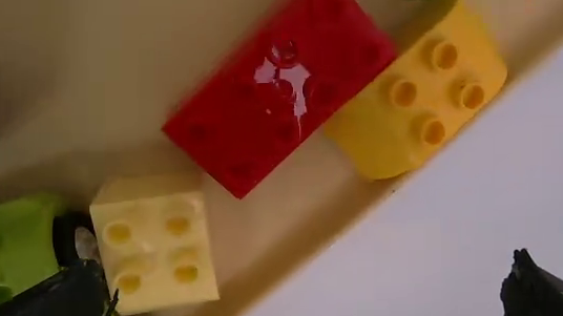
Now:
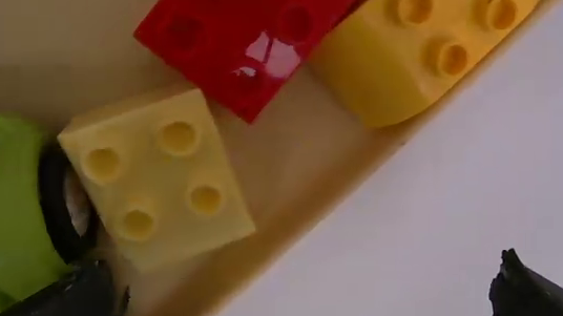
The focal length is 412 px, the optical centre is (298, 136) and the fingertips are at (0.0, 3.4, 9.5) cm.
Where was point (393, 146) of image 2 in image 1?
[385, 193]
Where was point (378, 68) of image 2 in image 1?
[374, 137]
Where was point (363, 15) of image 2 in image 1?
[363, 97]
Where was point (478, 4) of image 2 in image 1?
[453, 90]
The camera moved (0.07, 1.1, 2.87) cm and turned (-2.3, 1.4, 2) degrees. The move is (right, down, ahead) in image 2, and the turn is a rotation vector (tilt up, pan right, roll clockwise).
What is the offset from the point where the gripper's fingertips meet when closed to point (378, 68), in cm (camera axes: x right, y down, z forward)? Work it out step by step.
Match in image 1: (374, 137)
Lens distortion: small
With the camera's turn undone = (374, 137) rotated by (2.3, -1.4, -2) degrees = (363, 118)
Parallax in y = 118 - 68 = 50 px
Pixels from centre = 118 - 136 = -18 px
Depth = (focal length * move down - pixels from centre * move ahead) / parallax = (412 * 1.1 - (-18) * 2.87) / 50 = (453.2 - (-51.66)) / 50 = 504.86 / 50 = 10.1 cm
Right of the camera = (x - centre x) * depth / focal length = (378 - 298) * 10.1 / 412 = 2.0 cm
Down from the camera = (y - centre y) * depth / focal length = (68 - 136) * 10.1 / 412 = -1.7 cm
Offset = (right, down, depth) - fingertips = (2.0, -1.7, 10.1) - (0.0, 3.4, 9.5) = (2.0, -5.1, 0.6) cm
Would the fingertips close on that exact spot? no
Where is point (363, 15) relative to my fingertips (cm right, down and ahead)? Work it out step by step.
Match in image 1: (363, 97)
Lens distortion: small
With the camera's turn undone = (363, 97) rotated by (2.3, -1.4, -2) degrees = (351, 78)
Parallax in y = 78 - 15 = 63 px
Pixels from centre = 78 - 136 = -58 px
Depth = (focal length * move down - pixels from centre * move ahead) / parallax = (412 * 1.1 - (-58) * 2.87) / 63 = (453.2 - (-166.46)) / 63 = 619.66 / 63 = 9.8 cm
Right of the camera = (x - centre x) * depth / focal length = (363 - 298) * 9.8 / 412 = 1.5 cm
Down from the camera = (y - centre y) * depth / focal length = (15 - 136) * 9.8 / 412 = -2.9 cm
Offset = (right, down, depth) - fingertips = (1.5, -2.9, 9.8) - (0.0, 3.4, 9.5) = (1.5, -6.3, 0.3) cm
Would the fingertips close on that exact spot? no
